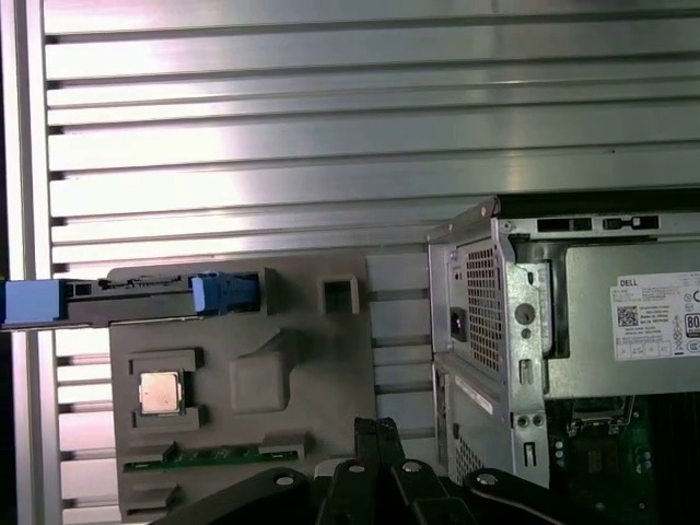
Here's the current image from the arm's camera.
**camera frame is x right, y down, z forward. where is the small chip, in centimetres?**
(-15.2, 10.0, 34.4)

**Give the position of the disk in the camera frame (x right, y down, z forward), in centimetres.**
(-10.7, 1.6, 21.2)

